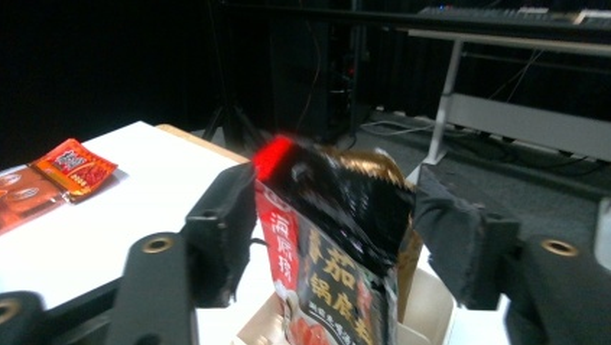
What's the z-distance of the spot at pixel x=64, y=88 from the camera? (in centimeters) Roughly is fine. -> 109 cm.
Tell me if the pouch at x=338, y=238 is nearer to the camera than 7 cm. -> No.
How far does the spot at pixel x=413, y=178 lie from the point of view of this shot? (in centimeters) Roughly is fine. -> 158 cm.
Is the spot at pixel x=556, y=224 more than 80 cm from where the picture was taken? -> Yes.
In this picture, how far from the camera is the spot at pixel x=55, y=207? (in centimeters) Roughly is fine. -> 47 cm.
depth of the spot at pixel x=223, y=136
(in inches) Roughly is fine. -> 72 in.
